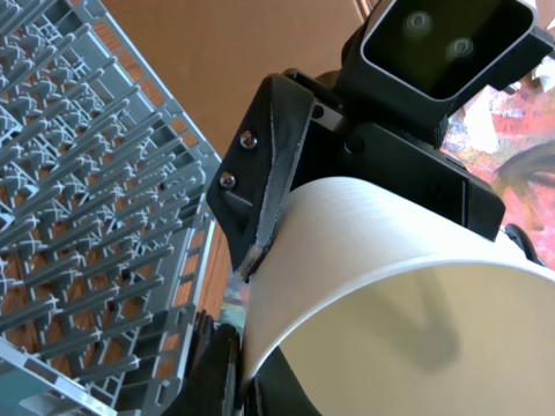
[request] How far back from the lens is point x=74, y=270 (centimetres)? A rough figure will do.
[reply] around 40 centimeters
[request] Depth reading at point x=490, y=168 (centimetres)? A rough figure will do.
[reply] around 90 centimeters
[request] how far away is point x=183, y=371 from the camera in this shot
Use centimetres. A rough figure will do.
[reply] around 41 centimeters
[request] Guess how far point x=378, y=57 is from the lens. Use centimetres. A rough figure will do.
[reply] around 15 centimeters
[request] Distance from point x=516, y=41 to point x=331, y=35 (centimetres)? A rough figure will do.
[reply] around 67 centimeters
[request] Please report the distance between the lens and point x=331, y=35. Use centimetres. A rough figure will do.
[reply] around 74 centimeters
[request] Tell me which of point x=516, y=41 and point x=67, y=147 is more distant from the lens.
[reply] point x=67, y=147
